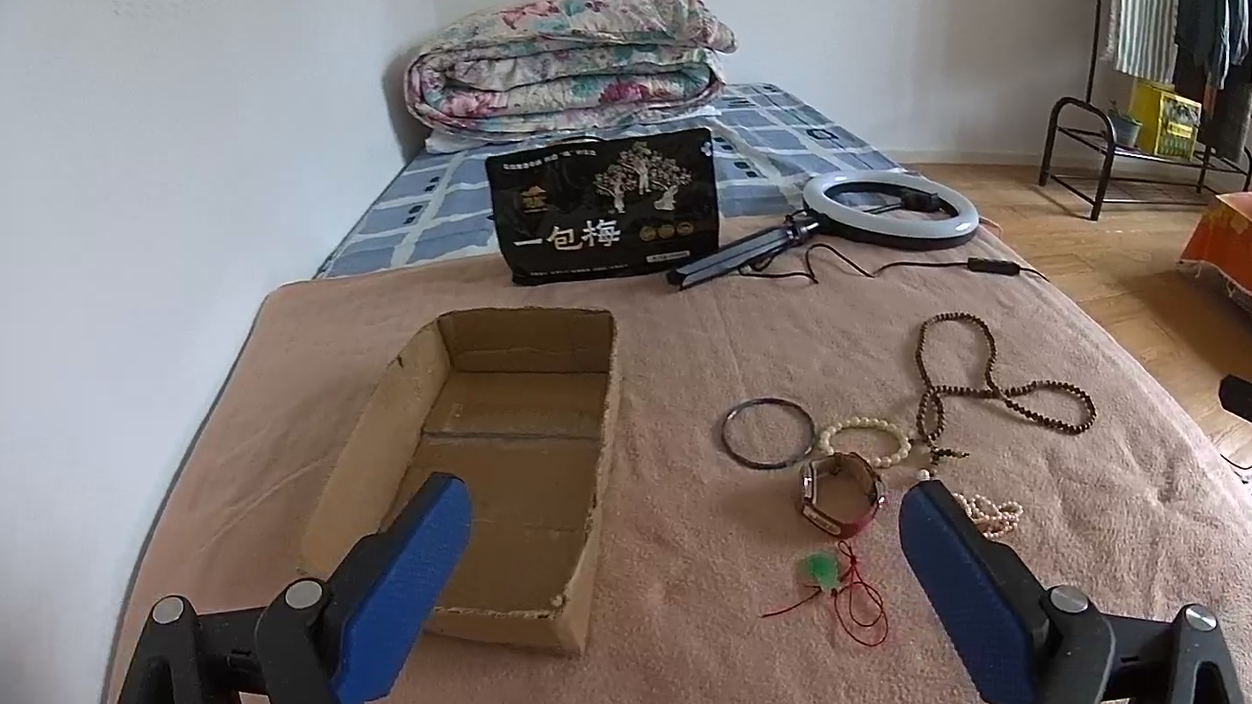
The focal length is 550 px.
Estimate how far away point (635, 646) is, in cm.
26.4
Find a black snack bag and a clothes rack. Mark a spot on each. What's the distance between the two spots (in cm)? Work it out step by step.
Black snack bag: at (586, 207), depth ~ 54.9 cm
Clothes rack: at (1088, 136), depth ~ 152.7 cm
Difference across the image ~ 172.7 cm
Depth difference = 152.7 - 54.9 = 97.8 cm
Straight-line distance = sqrt(difference across the image**2 + depth difference**2) = sqrt(172.7**2 + 97.8**2) = 198.5 cm
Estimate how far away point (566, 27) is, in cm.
99.9
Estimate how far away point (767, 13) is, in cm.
149.3
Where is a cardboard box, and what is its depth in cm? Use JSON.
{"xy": [502, 399], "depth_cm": 42.8}
